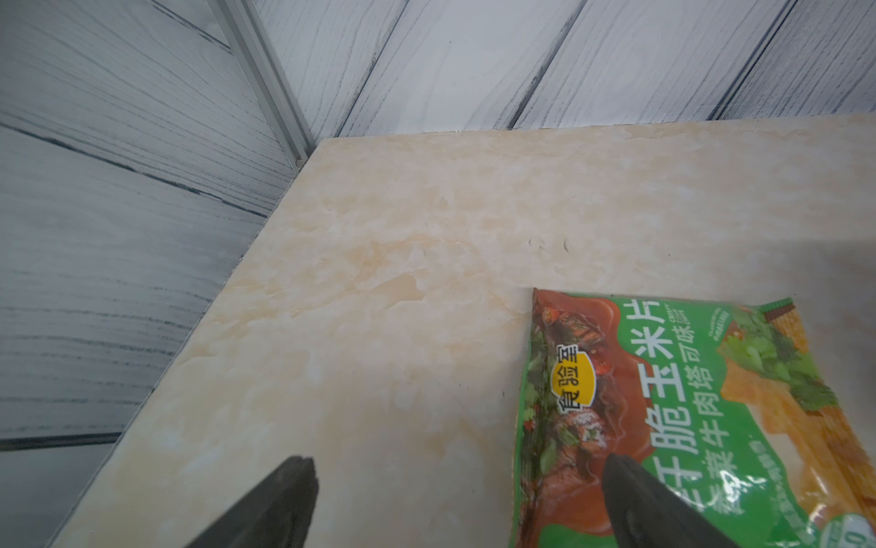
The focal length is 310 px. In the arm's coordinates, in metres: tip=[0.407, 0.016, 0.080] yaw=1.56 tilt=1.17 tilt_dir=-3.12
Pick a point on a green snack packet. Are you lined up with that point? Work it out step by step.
Green snack packet: pixel (664, 416)
Spot straight below the gripper: (458, 496)
Error right in the picture ≈ 0.088 m
Error up in the picture ≈ 0.020 m
Picture right, in the arm's axes = (cos(yaw), sin(yaw)) = (cos(1.56), sin(1.56)) = (0.011, 1.000)
Picture up, in the arm's axes = (-sin(yaw), cos(yaw)) = (-1.000, 0.011)
Move = error right · picture right + error up · picture up = 0.088 · (0.011, 1.000) + 0.020 · (-1.000, 0.011) = (-0.019, 0.088) m
Goal = tip + move = (0.407, 0.016) + (-0.019, 0.088) = (0.388, 0.104) m
Distance to move = √((-0.019)² + 0.088²) = 0.090 m
Lined up (within 0.02 m)? 0.090 ≥ 0.02, so no
